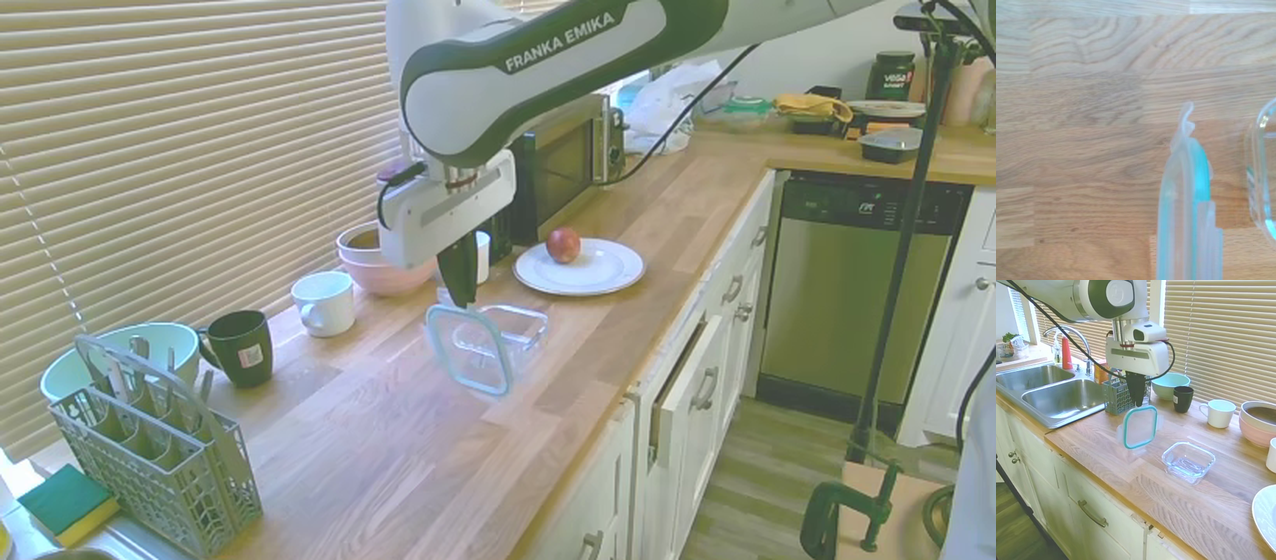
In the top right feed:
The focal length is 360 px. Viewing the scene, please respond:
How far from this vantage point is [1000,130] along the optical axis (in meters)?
0.318

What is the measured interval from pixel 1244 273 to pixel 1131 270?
10.3cm

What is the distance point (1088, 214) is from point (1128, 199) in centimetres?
3.7

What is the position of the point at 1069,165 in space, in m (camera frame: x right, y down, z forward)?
(-0.060, 0.023, 0.323)

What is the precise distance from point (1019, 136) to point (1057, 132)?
3.3 cm

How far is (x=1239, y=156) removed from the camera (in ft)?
1.129

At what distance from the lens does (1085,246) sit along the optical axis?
0.317 metres

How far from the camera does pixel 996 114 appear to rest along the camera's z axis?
319 mm

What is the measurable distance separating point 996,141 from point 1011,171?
1.18 inches

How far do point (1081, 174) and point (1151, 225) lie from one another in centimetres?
7.9

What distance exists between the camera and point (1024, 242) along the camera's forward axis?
311mm

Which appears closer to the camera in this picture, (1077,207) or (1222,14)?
(1077,207)

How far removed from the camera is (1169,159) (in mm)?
327

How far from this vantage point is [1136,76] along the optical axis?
1.112 ft

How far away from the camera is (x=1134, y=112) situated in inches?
13.20

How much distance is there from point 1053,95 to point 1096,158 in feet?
0.225

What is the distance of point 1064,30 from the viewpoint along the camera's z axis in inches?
13.15

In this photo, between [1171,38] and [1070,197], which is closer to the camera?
[1070,197]

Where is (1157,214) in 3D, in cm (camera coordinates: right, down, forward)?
(2.0, 6.8, 32.8)

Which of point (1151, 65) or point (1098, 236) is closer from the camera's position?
point (1098, 236)

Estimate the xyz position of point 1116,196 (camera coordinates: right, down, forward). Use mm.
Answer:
(-17, 51, 326)
